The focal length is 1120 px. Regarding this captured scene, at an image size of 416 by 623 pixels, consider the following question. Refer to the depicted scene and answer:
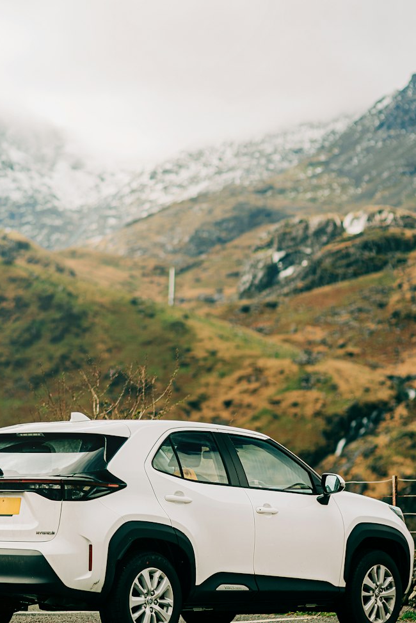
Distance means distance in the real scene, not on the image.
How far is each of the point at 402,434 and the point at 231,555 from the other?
45402mm

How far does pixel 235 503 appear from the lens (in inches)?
352

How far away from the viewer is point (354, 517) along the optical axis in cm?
989

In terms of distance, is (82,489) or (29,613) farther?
(29,613)

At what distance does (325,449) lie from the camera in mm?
55139

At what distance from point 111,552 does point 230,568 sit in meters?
1.24

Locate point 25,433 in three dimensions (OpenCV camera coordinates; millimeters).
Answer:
(-1400, 940, 8495)

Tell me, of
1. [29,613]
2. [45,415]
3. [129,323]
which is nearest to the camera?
[29,613]

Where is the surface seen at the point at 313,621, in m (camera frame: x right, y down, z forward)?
(1.19, 3.49, 12.52)

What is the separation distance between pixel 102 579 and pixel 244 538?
1472 mm

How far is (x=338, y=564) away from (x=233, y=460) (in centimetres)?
137

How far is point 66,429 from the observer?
844 cm

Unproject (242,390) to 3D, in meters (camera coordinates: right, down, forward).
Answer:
(1.87, 4.33, 61.15)

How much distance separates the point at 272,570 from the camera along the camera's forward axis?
910cm

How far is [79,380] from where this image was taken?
145ft

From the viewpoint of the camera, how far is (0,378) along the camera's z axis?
6553 cm

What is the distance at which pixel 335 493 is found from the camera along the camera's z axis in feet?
32.5

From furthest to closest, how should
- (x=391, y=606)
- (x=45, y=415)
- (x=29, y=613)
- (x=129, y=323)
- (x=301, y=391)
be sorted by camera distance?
(x=129, y=323)
(x=301, y=391)
(x=45, y=415)
(x=29, y=613)
(x=391, y=606)

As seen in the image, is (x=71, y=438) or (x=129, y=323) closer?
(x=71, y=438)

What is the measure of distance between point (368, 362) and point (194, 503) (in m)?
67.9

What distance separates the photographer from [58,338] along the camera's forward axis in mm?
69268

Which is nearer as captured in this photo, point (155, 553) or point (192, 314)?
point (155, 553)

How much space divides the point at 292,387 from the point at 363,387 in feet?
13.8
